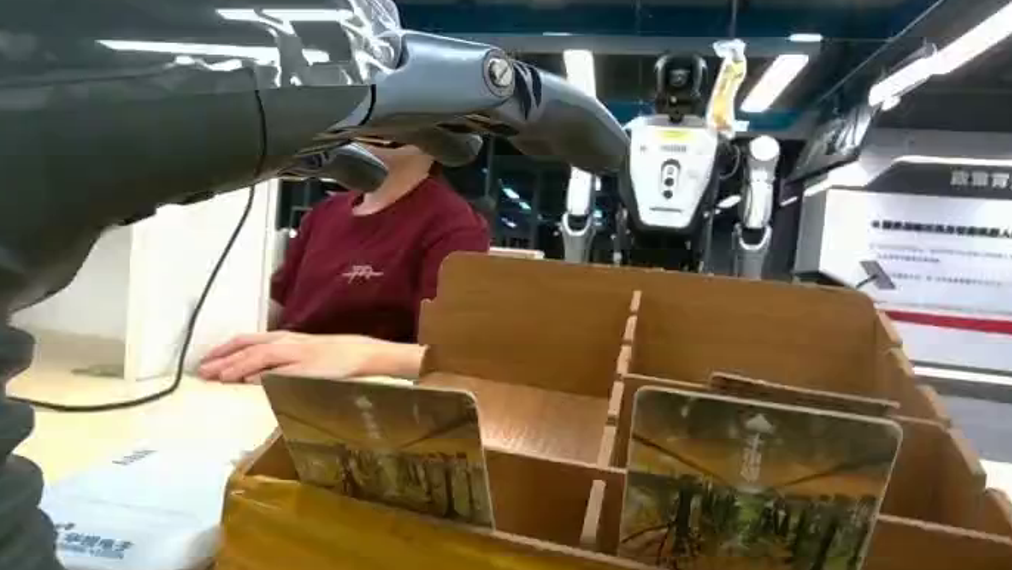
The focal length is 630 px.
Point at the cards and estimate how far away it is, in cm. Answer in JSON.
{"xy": [750, 493], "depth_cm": 15.0}
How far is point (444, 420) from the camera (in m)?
0.148
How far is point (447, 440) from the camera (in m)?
0.152
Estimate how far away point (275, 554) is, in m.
0.175
